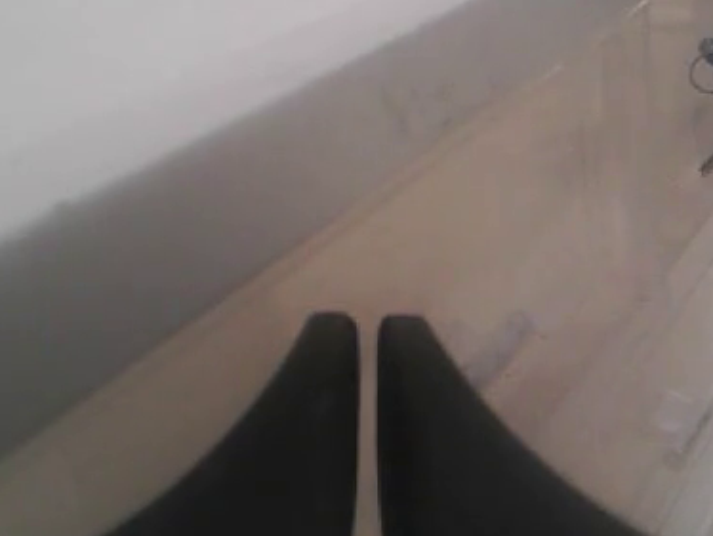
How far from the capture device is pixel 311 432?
8.7 centimetres

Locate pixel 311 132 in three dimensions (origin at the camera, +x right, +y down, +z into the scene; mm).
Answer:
(-6, -17, 115)

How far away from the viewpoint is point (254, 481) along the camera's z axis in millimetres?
78

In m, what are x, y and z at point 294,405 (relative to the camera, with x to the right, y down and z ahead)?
(-0.006, 0.013, 0.091)

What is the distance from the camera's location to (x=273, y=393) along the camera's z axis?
9.4cm

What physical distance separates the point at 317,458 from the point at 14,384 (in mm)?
31

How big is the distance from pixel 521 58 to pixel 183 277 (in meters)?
0.08

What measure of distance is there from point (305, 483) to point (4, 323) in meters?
0.03

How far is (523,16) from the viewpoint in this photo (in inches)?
6.09

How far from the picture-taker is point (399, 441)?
0.09 m

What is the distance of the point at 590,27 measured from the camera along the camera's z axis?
0.577 ft

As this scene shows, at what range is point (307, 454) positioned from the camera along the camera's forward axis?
82 mm

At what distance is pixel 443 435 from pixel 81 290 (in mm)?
38

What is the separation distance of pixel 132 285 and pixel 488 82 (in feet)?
0.24

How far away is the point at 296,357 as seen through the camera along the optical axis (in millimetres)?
103

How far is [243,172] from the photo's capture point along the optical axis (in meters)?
0.11

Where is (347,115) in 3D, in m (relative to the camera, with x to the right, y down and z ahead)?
(-0.001, -0.020, 0.120)
